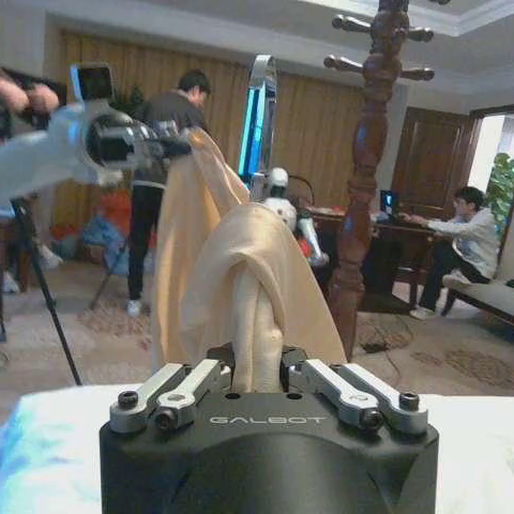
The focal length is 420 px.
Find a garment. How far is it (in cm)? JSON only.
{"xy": [477, 240], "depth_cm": 356.3}
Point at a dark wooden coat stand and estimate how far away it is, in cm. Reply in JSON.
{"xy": [389, 29], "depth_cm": 91.4}
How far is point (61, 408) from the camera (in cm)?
72.1
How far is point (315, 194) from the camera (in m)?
5.307
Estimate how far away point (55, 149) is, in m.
0.554
